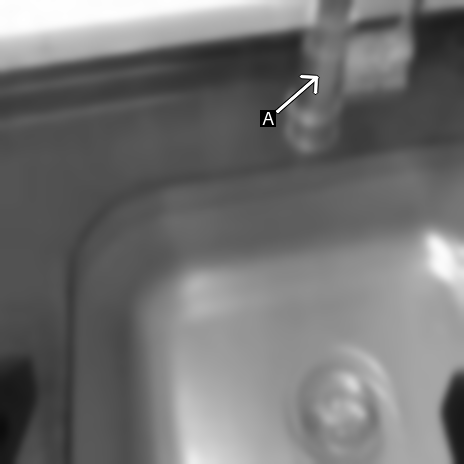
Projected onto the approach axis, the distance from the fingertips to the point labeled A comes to 28.2 centimetres.
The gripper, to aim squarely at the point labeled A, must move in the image up.
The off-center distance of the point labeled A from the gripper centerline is 5.6 centimetres to the right.
